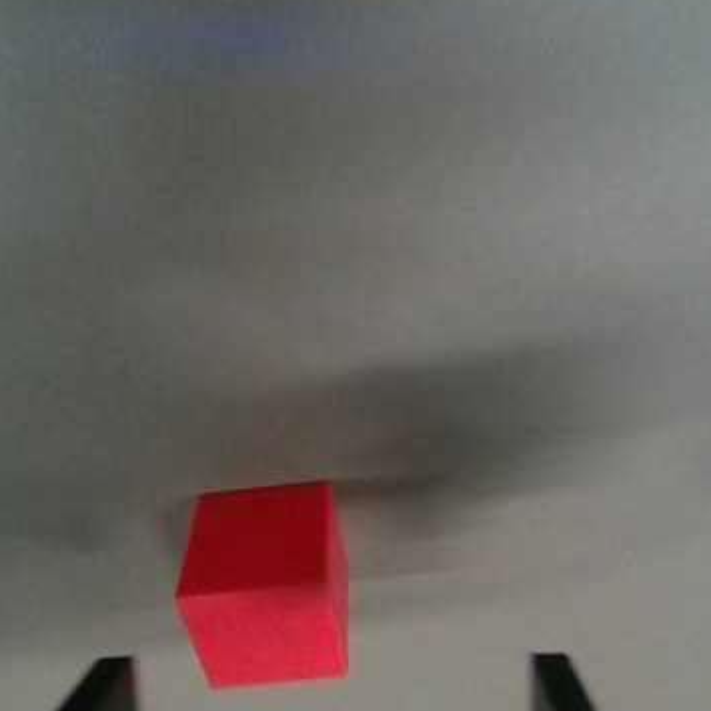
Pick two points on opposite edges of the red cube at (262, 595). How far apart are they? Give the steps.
Physical span ~ 5.0 cm
Edge pixels: (251, 488), (272, 683)
Span in pixels = sqrt((272 - 251)**2 + (683 - 488)**2) = 196 px
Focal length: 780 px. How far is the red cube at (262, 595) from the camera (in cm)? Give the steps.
Depth = focal length * physical span / span in pixels = 780 * 5.0 / 196 = 19.9 cm
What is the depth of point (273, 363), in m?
0.18
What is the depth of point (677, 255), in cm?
17.0
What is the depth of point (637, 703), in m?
0.27
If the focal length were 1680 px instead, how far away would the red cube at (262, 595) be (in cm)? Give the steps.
Depth = focal length * physical span / span in pixels = 1680 * 5.0 / 196 = 42.9 cm
